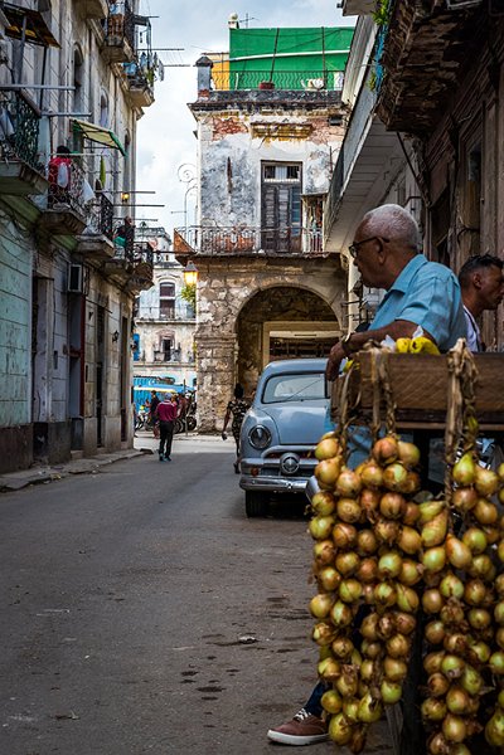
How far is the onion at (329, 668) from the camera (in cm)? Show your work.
Edge pixels: (329, 657), (329, 682)
Physical size ≈ 6.2 cm
Size in pixels = 682 - 657 = 25 px
Focal length ≈ 1060 px
Depth = focal length × physical size / size in pixels = 1060 × 6.2 / 25 = 262.9 cm
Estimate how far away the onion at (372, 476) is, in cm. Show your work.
Edge pixels: (373, 460), (373, 489)
Physical size ≈ 7.1 cm
Size in pixels = 489 - 460 = 29 px
Depth = focal length × physical size / size in pixels = 1060 × 7.1 / 29 = 259.5 cm
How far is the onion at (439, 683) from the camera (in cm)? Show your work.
Edge pixels: (438, 672), (438, 698)
Physical size ≈ 6.0 cm
Size in pixels = 698 - 672 = 26 px
Depth = focal length × physical size / size in pixels = 1060 × 6.0 / 26 = 244.6 cm
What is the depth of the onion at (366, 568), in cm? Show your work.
Edge pixels: (366, 557), (366, 583)
Physical size ≈ 6.3 cm
Size in pixels = 583 - 557 = 26 px
Depth = focal length × physical size / size in pixels = 1060 × 6.3 / 26 = 256.8 cm
